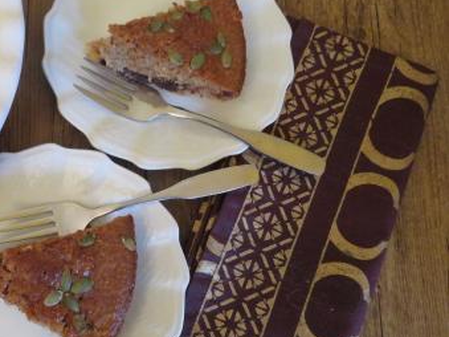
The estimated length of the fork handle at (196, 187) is 3.8 in.
